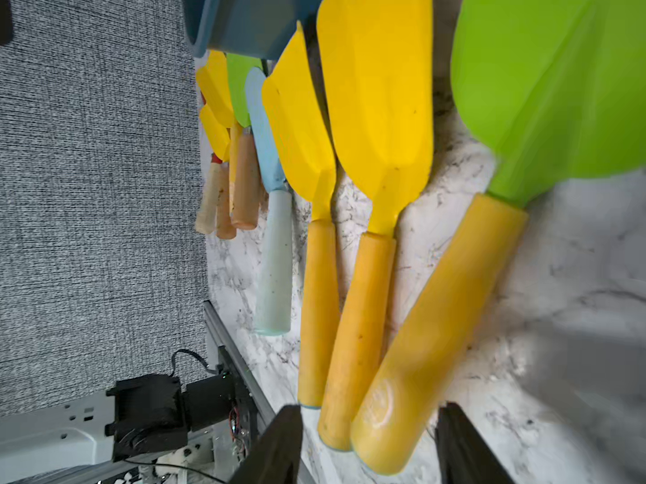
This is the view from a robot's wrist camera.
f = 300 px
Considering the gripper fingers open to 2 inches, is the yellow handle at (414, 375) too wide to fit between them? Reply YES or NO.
NO
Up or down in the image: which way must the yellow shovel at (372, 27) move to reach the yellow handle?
down
